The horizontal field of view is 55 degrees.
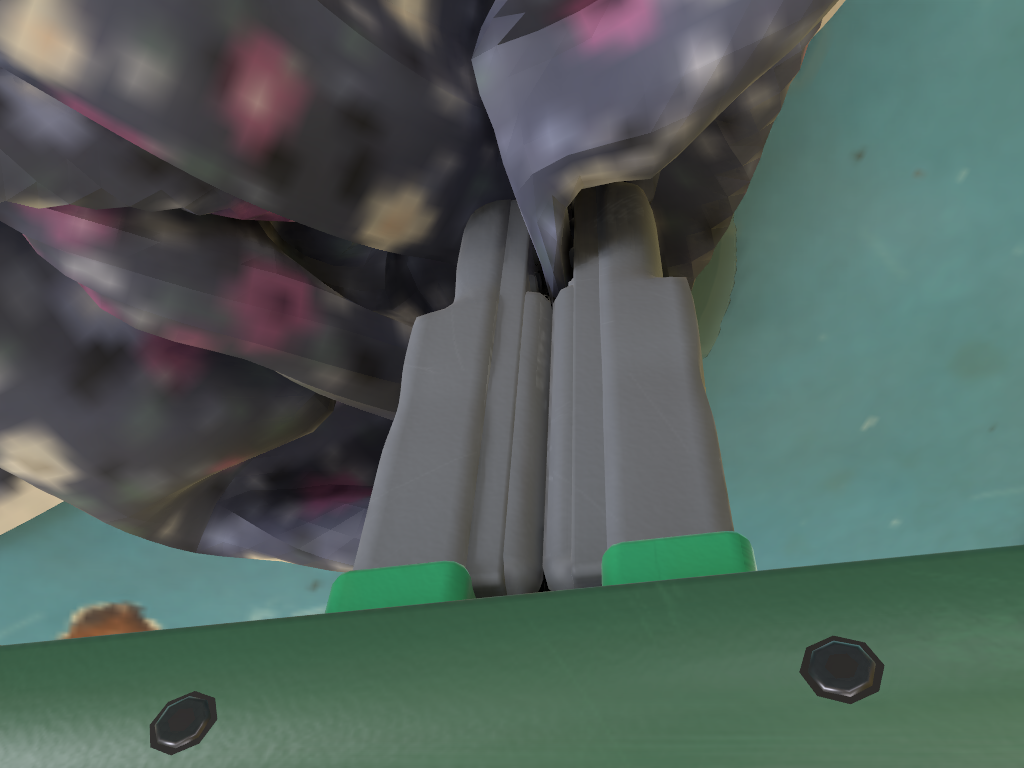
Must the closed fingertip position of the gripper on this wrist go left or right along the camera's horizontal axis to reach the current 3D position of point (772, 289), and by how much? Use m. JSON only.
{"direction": "right", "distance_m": 0.035}

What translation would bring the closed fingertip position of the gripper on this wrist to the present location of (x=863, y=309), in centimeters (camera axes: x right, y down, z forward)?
(5.3, 0.4, 2.0)

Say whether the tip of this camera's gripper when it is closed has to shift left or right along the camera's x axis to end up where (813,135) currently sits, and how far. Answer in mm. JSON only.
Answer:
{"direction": "right", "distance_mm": 38}

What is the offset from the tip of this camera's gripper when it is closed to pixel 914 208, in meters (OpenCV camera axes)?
(0.057, -0.012, 0.009)

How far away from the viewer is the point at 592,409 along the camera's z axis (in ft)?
0.331

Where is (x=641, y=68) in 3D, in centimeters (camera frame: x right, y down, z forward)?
(1.5, -3.5, 11.0)

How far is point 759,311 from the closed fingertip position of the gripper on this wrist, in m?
0.038

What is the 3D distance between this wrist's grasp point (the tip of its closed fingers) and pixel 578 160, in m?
0.041

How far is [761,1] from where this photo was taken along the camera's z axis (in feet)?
0.345

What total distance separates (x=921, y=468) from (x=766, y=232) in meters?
0.069

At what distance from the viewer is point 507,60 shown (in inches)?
4.57

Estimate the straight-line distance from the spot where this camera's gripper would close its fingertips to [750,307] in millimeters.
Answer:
36

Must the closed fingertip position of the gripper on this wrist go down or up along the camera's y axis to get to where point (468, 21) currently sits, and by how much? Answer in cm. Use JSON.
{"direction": "up", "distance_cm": 2.8}

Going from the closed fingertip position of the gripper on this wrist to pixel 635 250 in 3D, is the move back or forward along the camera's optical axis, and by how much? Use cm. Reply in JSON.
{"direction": "back", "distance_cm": 2.7}

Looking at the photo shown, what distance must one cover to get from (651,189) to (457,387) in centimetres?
5.4

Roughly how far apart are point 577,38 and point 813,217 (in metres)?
0.064

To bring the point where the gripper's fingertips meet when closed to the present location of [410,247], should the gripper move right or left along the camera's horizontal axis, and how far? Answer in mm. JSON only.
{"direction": "left", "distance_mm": 24}

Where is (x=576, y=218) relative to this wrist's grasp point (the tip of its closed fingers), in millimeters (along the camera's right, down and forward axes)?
(0, -6, -17)

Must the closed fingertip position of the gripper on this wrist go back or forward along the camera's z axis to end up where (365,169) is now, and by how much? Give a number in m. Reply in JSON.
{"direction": "back", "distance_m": 0.027}

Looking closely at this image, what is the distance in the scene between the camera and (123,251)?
0.381ft
